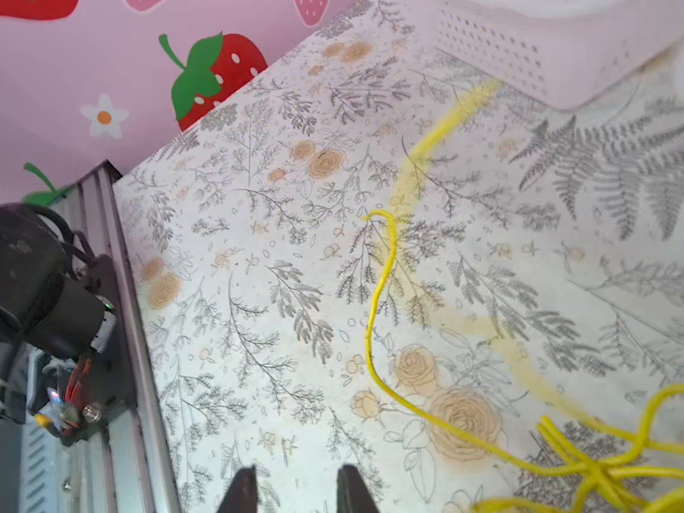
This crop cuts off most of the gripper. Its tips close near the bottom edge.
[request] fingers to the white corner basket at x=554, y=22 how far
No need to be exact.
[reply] About 0.27 m.
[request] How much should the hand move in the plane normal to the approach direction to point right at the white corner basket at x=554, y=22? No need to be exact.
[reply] 0.15 m to the right, then 0.10 m up.
